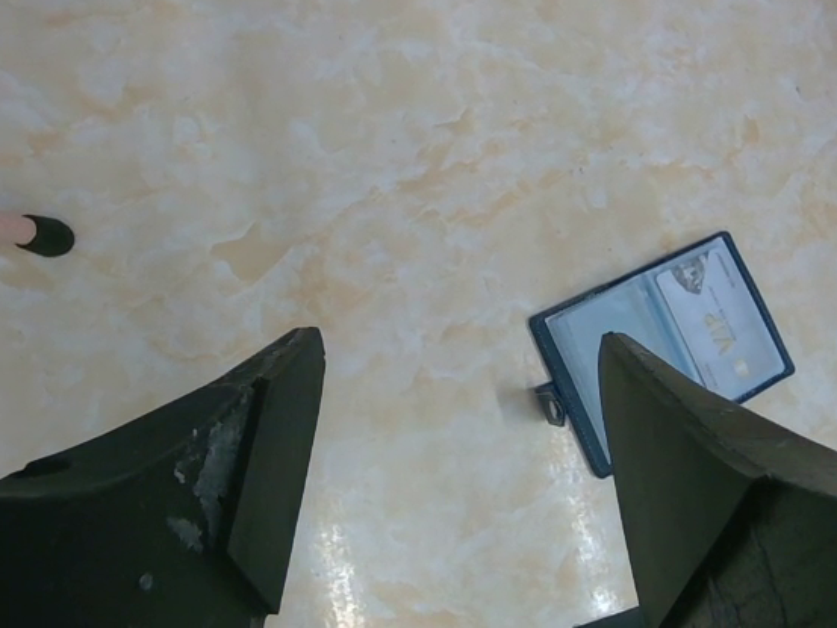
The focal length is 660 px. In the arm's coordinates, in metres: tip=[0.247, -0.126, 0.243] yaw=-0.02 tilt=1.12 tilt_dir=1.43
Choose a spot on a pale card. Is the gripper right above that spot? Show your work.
Pale card: at (722, 327)
Where the gripper would land: (357, 393)
Gap right in the picture: about 0.227 m
Gap up in the picture: about 0.044 m
Picture right, in the arm's axes = (cos(yaw), sin(yaw)) = (cos(-0.02), sin(-0.02)) = (1.000, -0.020)
Picture up, in the arm's axes = (-sin(yaw), cos(yaw)) = (0.020, 1.000)
Move = gap right * picture right + gap up * picture up = 0.227 * (1.000, -0.020) + 0.044 * (0.020, 1.000) = (0.228, 0.039) m
Goal = tip + move = (0.247, -0.126) + (0.228, 0.039) = (0.475, -0.087) m
Distance to move = sqrt(0.228^2 + 0.039^2) = 0.231 m
Lined up (within 0.02 m)? 0.231 >= 0.02, so no
